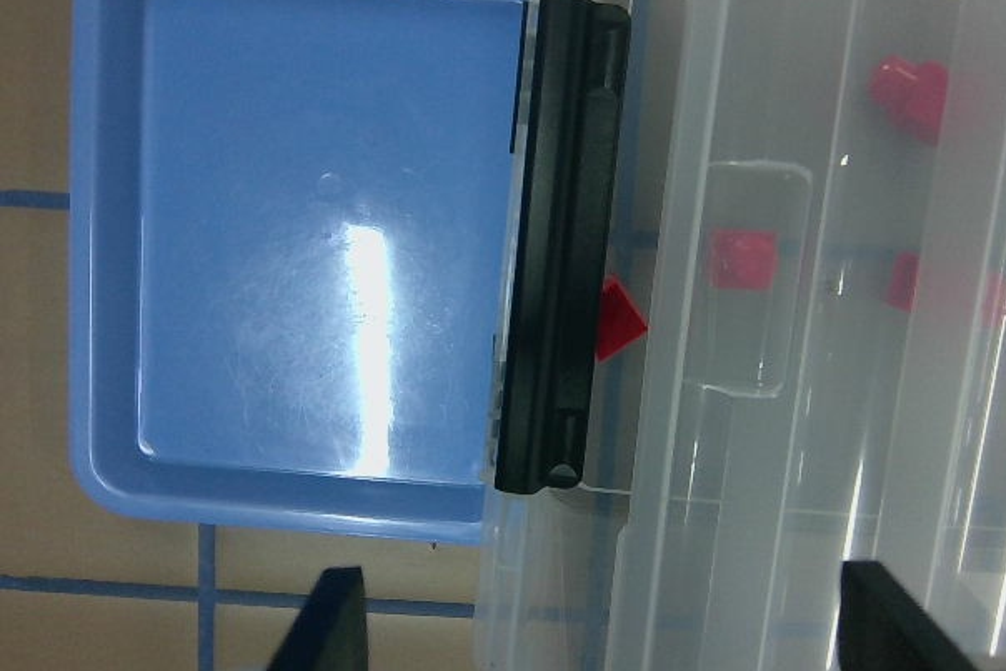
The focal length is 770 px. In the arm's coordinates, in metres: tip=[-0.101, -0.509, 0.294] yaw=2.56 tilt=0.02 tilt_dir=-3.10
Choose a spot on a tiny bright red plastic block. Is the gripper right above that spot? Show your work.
Tiny bright red plastic block: at (623, 325)
Where the gripper would land: (568, 426)
Offset right in the picture ≈ 0.034 m
Offset up in the picture ≈ 0.021 m
Picture right, in the arm's axes = (cos(yaw), sin(yaw)) = (cos(2.56), sin(2.56)) = (-0.836, 0.549)
Picture up, in the arm's axes = (-sin(yaw), cos(yaw)) = (-0.549, -0.836)
Move = offset right × picture right + offset up × picture up = 0.034 × (-0.836, 0.549) + 0.021 × (-0.549, -0.836) = (-0.040, 0.001) m
New position = tip + move = (-0.101, -0.509) + (-0.040, 0.001) = (-0.141, -0.508) m
Distance to move = √((-0.040)² + 0.001²) = 0.040 m
Lined up (within 0.02 m)? 0.040 ≥ 0.02, so no
